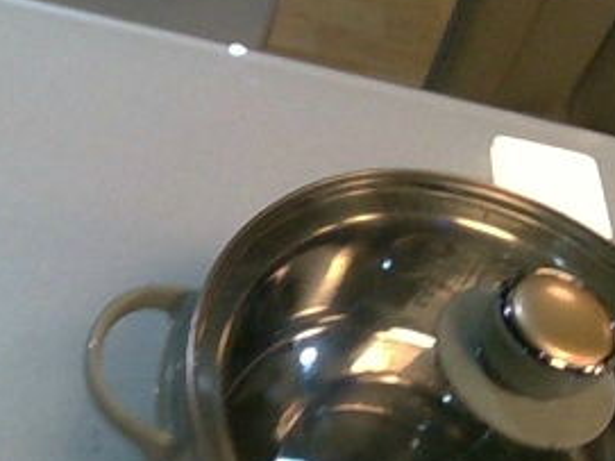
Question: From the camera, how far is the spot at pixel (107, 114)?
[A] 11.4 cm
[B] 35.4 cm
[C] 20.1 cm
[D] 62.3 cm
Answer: [D] 62.3 cm

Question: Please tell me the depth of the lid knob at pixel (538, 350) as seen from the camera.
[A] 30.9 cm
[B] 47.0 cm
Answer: [A] 30.9 cm

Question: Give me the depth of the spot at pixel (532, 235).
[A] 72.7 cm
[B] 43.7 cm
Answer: [B] 43.7 cm

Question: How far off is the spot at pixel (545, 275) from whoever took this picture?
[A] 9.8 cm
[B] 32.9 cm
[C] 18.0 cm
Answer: [B] 32.9 cm

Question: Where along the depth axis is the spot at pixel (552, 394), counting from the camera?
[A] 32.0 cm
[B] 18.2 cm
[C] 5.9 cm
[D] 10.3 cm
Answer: [A] 32.0 cm

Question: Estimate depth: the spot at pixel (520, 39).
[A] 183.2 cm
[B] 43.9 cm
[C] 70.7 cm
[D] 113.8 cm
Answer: [D] 113.8 cm

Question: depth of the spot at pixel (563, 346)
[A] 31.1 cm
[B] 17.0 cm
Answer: [A] 31.1 cm

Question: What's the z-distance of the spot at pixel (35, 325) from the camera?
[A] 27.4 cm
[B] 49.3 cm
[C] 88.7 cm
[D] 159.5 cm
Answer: [B] 49.3 cm

